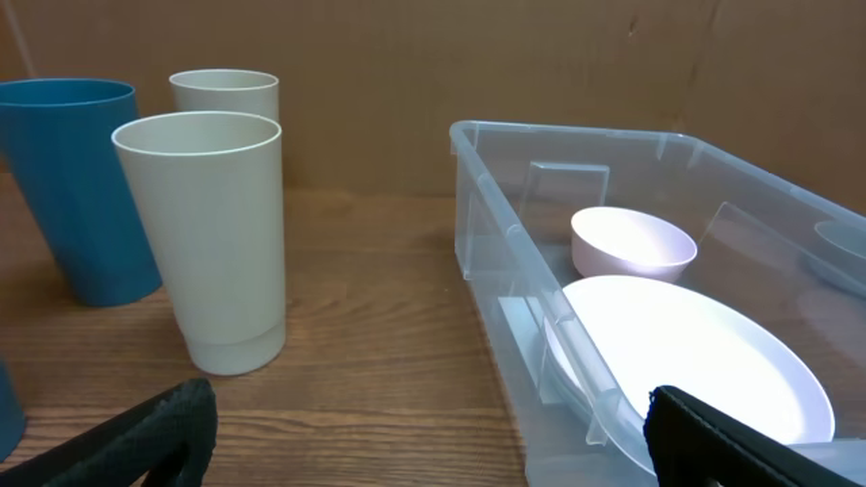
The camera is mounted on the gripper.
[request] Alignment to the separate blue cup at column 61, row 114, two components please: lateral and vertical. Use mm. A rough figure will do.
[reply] left by 238; up by 25
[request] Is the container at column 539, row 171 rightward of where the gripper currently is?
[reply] yes
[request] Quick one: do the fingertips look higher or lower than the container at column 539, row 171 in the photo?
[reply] lower
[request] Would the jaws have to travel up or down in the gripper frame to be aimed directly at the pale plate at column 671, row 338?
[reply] down
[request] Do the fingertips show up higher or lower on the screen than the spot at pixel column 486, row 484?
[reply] higher
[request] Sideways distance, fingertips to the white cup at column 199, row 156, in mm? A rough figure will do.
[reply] left by 119
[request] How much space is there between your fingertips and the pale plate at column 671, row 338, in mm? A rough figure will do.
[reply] 322
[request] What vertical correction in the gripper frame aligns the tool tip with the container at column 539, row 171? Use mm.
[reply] down by 64
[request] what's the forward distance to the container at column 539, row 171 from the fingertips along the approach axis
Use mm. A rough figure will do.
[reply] 386
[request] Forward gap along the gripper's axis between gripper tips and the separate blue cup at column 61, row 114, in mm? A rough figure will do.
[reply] 215
